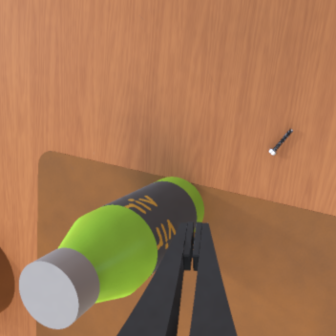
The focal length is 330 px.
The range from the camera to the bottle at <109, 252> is 6 inches.
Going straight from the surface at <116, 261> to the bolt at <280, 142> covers 5 inches.
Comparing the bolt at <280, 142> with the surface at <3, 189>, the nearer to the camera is the bolt at <280, 142>.
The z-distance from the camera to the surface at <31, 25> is 11 inches.
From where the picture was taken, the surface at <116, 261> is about 6 inches away.
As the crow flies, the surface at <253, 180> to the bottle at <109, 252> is 4 inches.
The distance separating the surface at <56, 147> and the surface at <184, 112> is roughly 5 inches.
